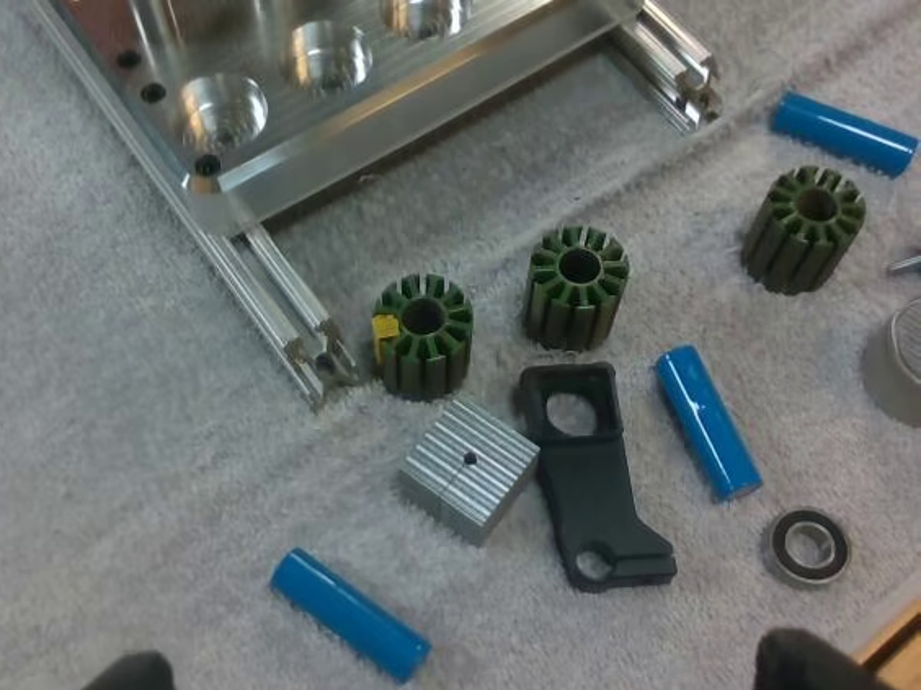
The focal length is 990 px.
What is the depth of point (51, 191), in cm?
46.6
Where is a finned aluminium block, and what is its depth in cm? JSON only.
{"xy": [469, 467], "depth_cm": 37.7}
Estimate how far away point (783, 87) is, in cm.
48.9
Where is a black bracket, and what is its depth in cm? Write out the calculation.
Location: (587, 490)
Endpoints: (554, 366), (627, 585)
Span in pixels = sqrt((627 - 554)^2 + (585 - 366)^2) = 231 px
Real span: about 9.3 cm
Distance from the camera = focal length * real span / span in pixels = 990 * 9.3 / 231 = 39.9 cm
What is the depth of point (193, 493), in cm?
40.2
